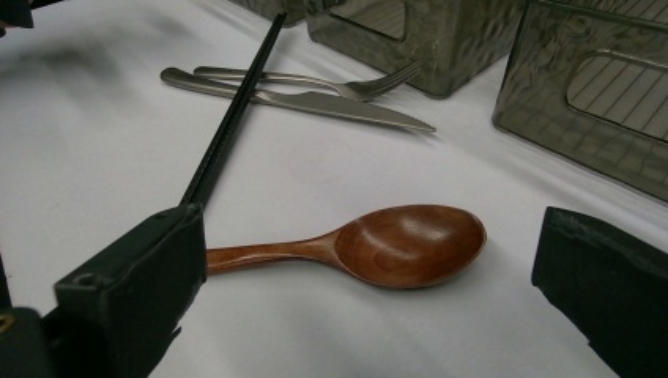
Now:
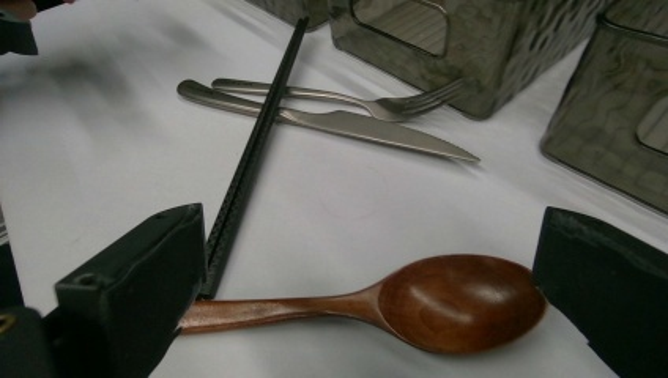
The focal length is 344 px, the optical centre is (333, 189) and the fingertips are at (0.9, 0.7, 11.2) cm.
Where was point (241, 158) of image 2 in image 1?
[217, 131]
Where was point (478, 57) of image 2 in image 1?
[432, 40]
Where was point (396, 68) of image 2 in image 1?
[365, 56]
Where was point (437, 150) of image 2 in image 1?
[397, 122]
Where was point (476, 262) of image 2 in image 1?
[426, 210]
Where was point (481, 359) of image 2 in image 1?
[425, 292]
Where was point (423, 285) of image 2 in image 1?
[378, 234]
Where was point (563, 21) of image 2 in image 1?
[512, 8]
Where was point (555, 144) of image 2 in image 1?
[505, 117]
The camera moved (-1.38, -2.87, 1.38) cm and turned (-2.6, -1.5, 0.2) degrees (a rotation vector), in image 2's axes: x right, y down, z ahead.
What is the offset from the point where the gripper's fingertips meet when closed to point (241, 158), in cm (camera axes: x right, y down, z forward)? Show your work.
Match in image 1: (217, 131)
Lens distortion: small
With the camera's turn undone = (217, 131) rotated by (2.6, 1.5, -0.2) degrees = (226, 116)
Parallax in y = 116 - 158 = -42 px
Pixels from centre = 116 - 189 = -73 px
Depth = (focal length · move down - pixels from centre · move ahead) / parallax = (344 · (-2.87) - (-73) · 1.38) / (-42) = (-987.28 - (-100.74)) / (-42) = -886.54 / (-42) = 21.1 cm
Right of the camera = (x - centre x) · depth / focal length = (241 - 333) · 21.1 / 344 = -5.6 cm
Down from the camera = (y - centre y) · depth / focal length = (158 - 189) · 21.1 / 344 = -1.9 cm
Offset = (right, down, depth) - fingertips = (-5.6, -1.9, 21.1) - (0.9, 0.7, 11.2) = (-6.5, -2.6, 9.9) cm
Between the fingers? no
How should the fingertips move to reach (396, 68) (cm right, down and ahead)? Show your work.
Match in image 1: (365, 56)
Lens distortion: small
With the camera's turn undone = (365, 56) rotated by (2.6, 1.5, -0.2) degrees = (374, 37)
Parallax in y = 37 - 68 = -31 px
Pixels from centre = 37 - 189 = -152 px
Depth = (focal length · move down - pixels from centre · move ahead) / parallax = (344 · (-2.87) - (-152) · 1.38) / (-31) = (-987.28 - (-209.76)) / (-31) = -777.52 / (-31) = 25.1 cm
Right of the camera = (x - centre x) · depth / focal length = (396 - 333) · 25.1 / 344 = 4.6 cm
Down from the camera = (y - centre y) · depth / focal length = (68 - 189) · 25.1 / 344 = -8.8 cm
Offset = (right, down, depth) - fingertips = (4.6, -8.8, 25.1) - (0.9, 0.7, 11.2) = (3.7, -9.5, 13.9) cm
Between the fingers? no
